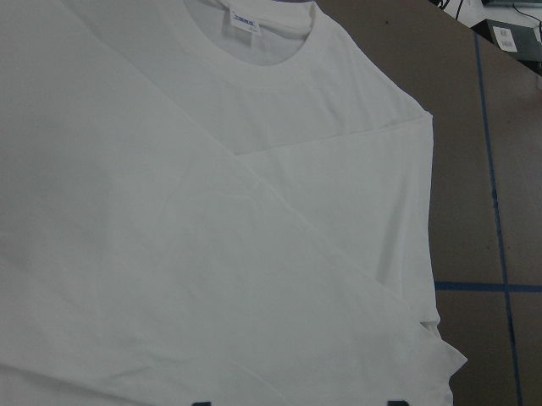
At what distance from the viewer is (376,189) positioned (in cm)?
41.9

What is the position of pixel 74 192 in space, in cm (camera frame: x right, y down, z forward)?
(-12.7, -0.8, 25.5)

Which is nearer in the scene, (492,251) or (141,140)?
(141,140)

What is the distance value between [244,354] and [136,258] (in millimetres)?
109

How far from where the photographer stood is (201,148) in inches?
12.32

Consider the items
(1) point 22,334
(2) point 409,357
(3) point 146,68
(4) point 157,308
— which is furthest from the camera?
(2) point 409,357

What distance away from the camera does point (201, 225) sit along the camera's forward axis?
0.983ft

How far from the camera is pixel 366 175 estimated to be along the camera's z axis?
41.5 cm

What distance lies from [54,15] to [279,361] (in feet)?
0.990

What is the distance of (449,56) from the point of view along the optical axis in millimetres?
570

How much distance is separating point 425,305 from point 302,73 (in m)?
0.273

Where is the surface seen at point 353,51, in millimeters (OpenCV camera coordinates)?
(93, -175, 446)

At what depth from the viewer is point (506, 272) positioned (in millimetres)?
539

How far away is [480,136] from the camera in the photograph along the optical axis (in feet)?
1.886

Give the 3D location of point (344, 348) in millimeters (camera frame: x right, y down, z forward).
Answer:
(65, 128, 352)

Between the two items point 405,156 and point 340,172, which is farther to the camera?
point 405,156

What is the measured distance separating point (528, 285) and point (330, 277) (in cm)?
38.6

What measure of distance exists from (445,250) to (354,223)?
0.500 ft

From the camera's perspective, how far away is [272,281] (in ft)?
1.067

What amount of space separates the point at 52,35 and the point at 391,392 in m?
0.407

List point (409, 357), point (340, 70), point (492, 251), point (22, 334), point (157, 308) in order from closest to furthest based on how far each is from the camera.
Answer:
1. point (22, 334)
2. point (157, 308)
3. point (409, 357)
4. point (340, 70)
5. point (492, 251)

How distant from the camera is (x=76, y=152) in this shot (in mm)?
261

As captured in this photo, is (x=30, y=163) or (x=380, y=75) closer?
(x=30, y=163)
